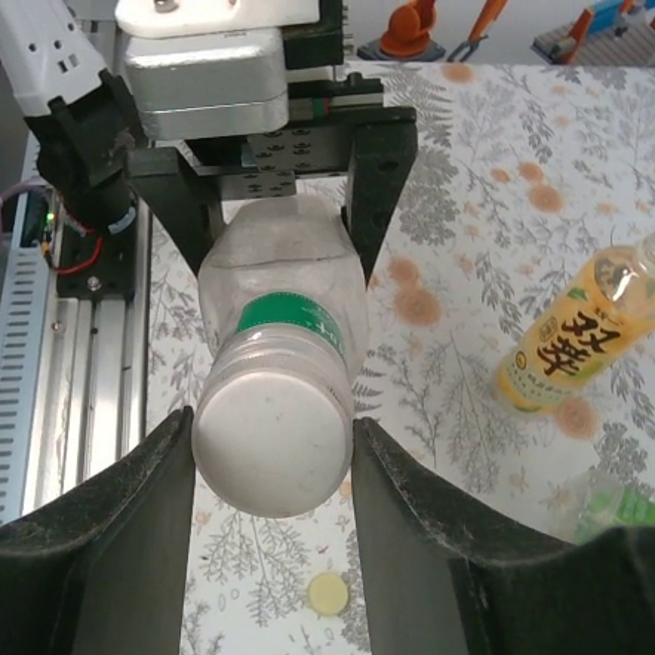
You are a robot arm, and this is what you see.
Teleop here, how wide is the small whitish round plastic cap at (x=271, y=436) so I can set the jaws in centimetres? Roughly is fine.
Somewhere near 4 centimeters.

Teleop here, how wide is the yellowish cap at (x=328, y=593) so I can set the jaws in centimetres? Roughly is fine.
Somewhere near 3 centimeters.

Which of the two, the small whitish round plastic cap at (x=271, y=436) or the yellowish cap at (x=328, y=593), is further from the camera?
Farther: the yellowish cap

